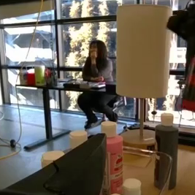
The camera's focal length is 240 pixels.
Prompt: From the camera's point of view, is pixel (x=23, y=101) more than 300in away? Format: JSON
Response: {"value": false}

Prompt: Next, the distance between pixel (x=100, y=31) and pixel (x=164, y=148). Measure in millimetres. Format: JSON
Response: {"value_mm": 3426}

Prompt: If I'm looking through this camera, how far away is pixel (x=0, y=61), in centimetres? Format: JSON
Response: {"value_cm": 489.6}

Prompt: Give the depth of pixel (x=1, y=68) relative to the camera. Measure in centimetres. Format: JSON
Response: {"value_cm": 491.3}

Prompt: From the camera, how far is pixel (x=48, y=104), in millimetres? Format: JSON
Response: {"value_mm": 3043}

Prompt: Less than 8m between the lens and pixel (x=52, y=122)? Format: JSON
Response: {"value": true}

